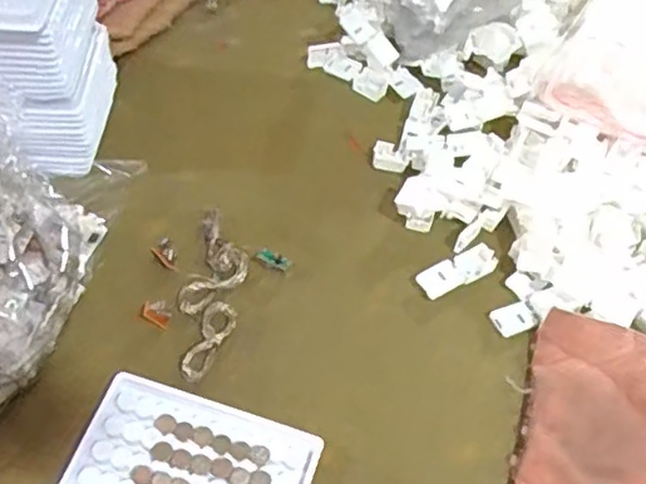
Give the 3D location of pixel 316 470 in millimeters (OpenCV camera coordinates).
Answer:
(-4, 131, 404)

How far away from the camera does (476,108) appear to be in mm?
566

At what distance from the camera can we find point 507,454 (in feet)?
1.377

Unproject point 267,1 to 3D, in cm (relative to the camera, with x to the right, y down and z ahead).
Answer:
(-5.1, -21.8, 66.5)

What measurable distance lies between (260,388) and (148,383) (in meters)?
0.067

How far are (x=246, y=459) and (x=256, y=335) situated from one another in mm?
87

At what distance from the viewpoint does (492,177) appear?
1.686ft

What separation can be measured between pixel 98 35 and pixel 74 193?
0.131 meters

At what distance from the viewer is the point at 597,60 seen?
54.1 centimetres

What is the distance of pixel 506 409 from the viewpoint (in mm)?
437

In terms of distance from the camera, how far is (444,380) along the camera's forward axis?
45.0cm

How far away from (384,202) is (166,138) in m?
0.174

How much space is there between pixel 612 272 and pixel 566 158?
0.092 metres

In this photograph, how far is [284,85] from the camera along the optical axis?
0.604 m

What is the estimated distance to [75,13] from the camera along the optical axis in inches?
19.31

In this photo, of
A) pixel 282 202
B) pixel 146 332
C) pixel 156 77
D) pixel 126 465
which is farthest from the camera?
pixel 156 77

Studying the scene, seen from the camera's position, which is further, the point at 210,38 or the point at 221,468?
the point at 210,38

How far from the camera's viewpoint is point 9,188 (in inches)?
16.39

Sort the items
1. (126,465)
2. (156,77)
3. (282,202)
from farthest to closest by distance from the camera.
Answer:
(156,77)
(282,202)
(126,465)

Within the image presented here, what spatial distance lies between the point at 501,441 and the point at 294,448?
124 millimetres

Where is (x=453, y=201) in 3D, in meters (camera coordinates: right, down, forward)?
(0.091, -0.028, 0.513)

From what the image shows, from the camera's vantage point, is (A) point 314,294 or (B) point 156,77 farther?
(B) point 156,77

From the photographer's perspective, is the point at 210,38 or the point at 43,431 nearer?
the point at 43,431
